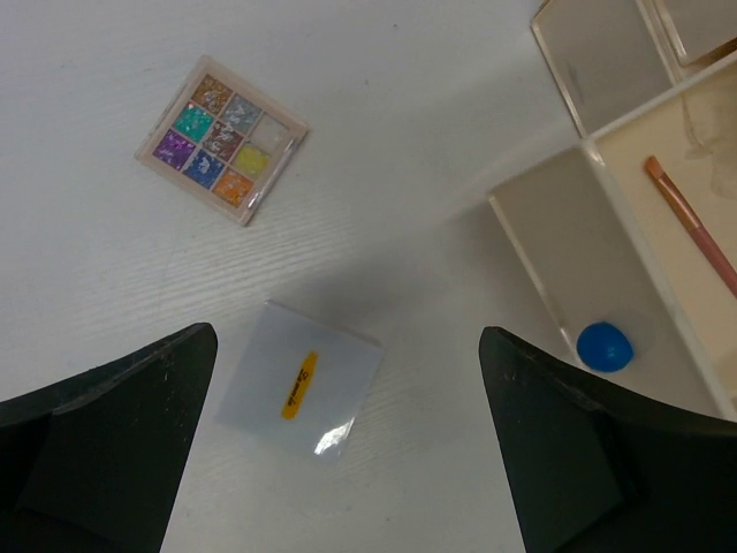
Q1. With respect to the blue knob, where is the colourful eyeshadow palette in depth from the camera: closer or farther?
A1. farther

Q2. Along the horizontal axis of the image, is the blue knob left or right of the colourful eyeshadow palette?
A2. right

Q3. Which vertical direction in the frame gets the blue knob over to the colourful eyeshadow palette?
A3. up

